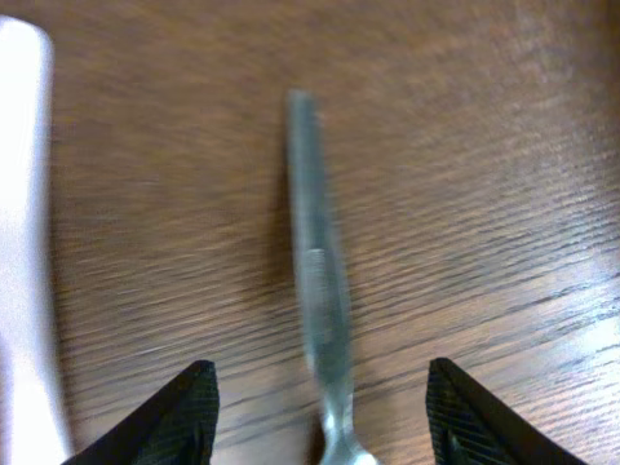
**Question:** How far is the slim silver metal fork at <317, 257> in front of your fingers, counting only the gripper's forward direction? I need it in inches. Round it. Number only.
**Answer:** 1

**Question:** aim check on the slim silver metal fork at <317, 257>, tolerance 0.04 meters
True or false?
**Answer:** True.

